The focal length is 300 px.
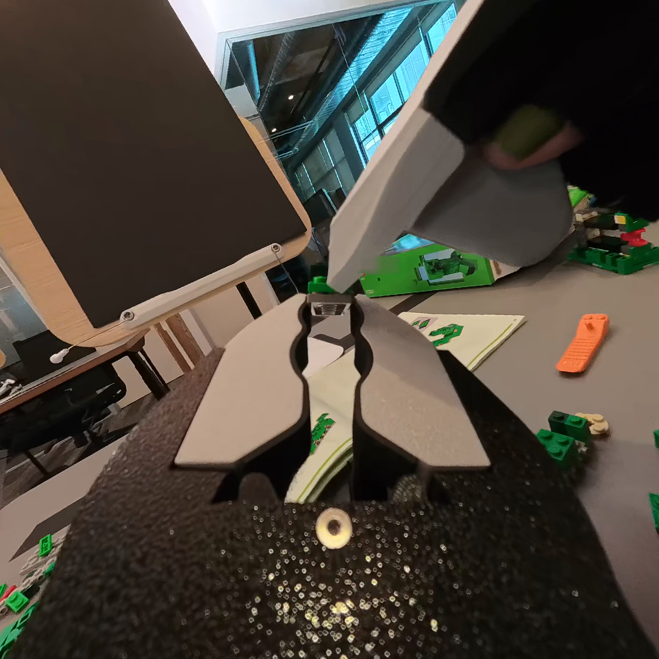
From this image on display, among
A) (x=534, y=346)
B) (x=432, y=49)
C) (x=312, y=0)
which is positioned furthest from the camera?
(x=432, y=49)

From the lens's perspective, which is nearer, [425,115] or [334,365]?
[425,115]

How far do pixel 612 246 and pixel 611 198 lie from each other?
343 mm

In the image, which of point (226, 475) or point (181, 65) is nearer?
point (226, 475)

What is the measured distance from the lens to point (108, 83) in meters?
0.381

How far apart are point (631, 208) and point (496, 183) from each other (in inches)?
1.26

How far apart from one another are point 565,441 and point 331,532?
0.158m

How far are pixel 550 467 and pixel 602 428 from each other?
0.483 ft

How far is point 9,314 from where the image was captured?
2947mm

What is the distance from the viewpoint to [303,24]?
241.6 cm

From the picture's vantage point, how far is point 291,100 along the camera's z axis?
481.0 cm

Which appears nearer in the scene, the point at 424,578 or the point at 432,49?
the point at 424,578

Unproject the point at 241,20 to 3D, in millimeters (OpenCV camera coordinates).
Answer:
(-671, -2336, 2202)

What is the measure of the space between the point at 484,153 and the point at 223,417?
0.090 m

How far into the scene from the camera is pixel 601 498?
0.143 m

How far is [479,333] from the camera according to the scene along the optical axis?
0.314 meters

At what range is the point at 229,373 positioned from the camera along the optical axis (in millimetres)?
86

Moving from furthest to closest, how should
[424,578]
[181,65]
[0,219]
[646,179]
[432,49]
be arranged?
[432,49]
[181,65]
[0,219]
[646,179]
[424,578]

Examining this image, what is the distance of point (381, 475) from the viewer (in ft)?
0.244

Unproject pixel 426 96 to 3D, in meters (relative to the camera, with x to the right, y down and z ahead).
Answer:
(0.021, -0.050, 0.063)

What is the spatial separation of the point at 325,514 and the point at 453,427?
36mm

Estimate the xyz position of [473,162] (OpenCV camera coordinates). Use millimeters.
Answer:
(37, -42, 75)

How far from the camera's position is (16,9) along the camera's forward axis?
36.3 cm
